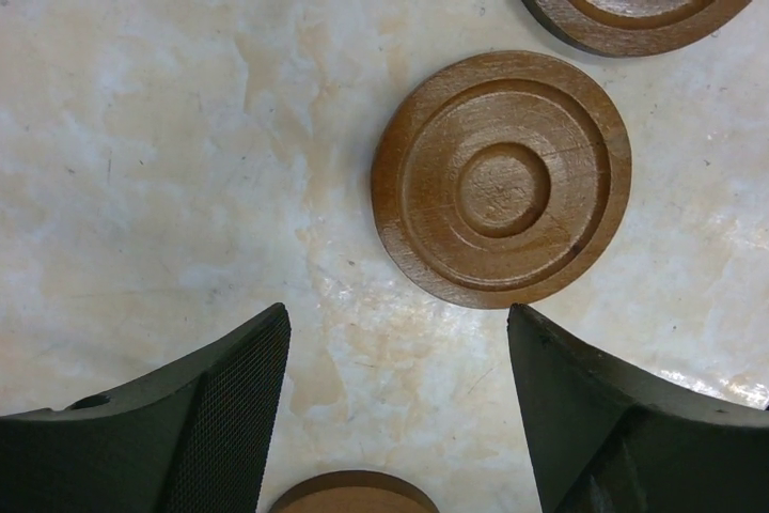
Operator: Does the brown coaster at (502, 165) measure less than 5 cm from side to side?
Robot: No
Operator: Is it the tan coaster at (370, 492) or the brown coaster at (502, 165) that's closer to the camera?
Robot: The brown coaster
